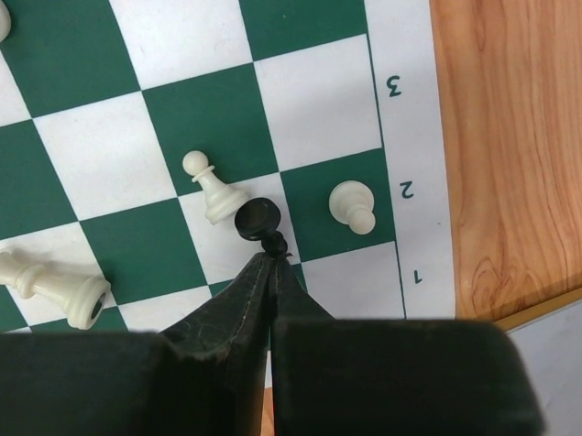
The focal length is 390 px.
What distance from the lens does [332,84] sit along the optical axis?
12.8cm

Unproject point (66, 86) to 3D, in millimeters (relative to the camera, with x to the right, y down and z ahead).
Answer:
(-71, -42, 122)

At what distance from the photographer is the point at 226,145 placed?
5.24 inches

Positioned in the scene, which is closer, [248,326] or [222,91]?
[248,326]

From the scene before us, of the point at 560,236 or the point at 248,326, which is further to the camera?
the point at 560,236

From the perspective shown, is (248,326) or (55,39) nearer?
(248,326)

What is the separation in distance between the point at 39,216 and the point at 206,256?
0.060 m

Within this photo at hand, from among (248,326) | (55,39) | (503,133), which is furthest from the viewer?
(503,133)

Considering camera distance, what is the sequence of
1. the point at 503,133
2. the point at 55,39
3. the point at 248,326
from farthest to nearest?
the point at 503,133
the point at 55,39
the point at 248,326

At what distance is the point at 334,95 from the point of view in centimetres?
13.0

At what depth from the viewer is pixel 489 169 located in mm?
144

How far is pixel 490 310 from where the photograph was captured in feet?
0.553

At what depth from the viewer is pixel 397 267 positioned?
0.155 m

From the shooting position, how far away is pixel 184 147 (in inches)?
5.21

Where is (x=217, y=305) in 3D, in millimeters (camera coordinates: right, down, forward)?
(-18, 21, 95)

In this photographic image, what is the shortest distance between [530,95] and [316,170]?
0.078m

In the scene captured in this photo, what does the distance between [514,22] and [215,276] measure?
135 mm

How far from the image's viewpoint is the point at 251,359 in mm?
79

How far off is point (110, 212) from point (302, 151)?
0.234 feet

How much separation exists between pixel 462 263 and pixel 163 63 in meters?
0.133

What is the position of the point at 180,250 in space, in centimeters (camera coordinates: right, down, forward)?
(-4.1, 1.2, 14.6)

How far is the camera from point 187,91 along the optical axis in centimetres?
12.6
